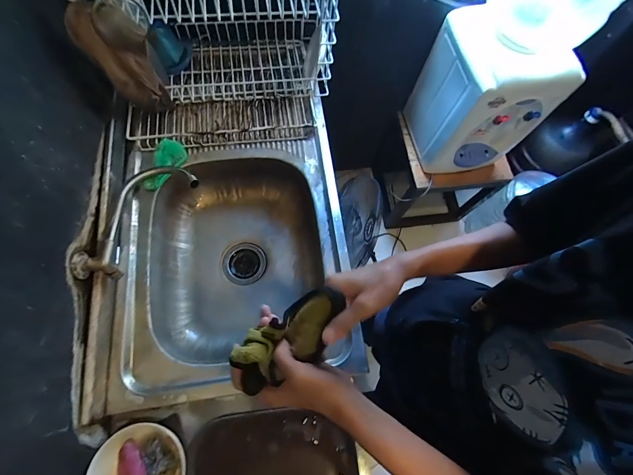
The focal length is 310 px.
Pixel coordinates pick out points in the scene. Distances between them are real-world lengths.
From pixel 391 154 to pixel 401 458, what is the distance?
1.521 meters

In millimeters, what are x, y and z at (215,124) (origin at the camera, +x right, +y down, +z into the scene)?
(-252, -281, 761)

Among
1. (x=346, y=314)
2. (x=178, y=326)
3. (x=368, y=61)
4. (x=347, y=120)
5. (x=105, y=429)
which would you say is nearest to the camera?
(x=346, y=314)

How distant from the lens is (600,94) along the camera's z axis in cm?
114.8

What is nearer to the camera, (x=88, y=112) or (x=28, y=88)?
(x=28, y=88)

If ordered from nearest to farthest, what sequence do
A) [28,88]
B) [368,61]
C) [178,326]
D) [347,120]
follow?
[28,88], [178,326], [368,61], [347,120]

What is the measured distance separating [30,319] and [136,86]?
0.470 metres

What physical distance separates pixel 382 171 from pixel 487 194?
545 mm

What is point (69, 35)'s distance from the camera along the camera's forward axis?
55.2 centimetres

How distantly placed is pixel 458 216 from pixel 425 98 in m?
0.691

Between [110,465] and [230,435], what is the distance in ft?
0.628

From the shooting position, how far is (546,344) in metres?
0.288

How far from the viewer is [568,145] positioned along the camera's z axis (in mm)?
1253

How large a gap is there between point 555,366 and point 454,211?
4.594 feet

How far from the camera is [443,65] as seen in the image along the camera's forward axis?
97.3cm

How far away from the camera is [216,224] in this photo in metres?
0.804

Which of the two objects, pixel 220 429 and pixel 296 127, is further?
pixel 296 127

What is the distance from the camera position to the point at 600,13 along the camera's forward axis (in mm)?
674

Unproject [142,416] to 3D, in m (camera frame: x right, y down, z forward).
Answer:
(-0.327, 0.337, 0.574)

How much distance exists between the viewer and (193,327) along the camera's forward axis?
0.700 meters

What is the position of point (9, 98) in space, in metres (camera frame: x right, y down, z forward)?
(-0.434, -0.197, 0.433)

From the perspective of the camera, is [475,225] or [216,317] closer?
[216,317]

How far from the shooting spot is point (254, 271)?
799 millimetres
